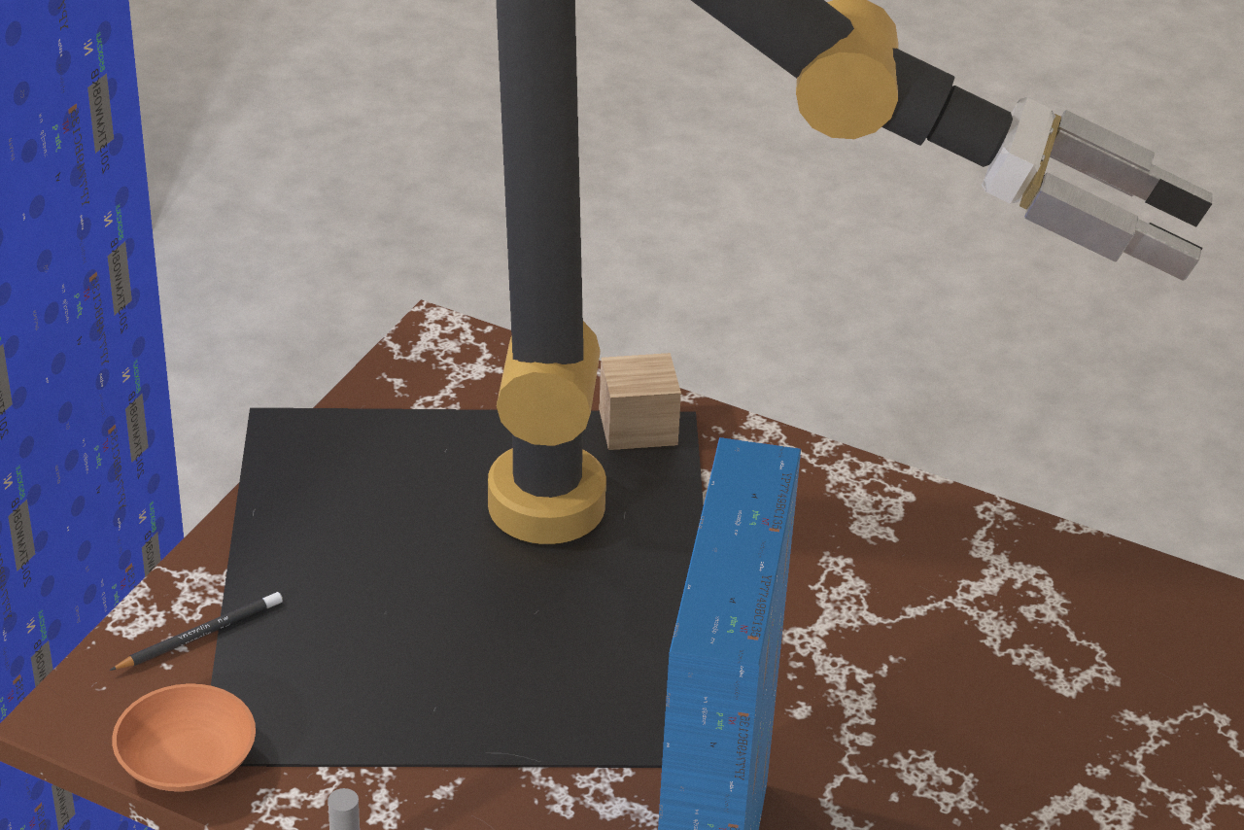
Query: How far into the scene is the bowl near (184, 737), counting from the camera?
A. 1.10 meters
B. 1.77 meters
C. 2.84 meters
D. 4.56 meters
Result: B.
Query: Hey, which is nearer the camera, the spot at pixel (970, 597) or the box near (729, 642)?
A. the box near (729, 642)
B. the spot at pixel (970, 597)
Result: A.
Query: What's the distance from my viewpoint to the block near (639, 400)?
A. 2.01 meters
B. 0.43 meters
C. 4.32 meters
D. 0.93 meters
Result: A.
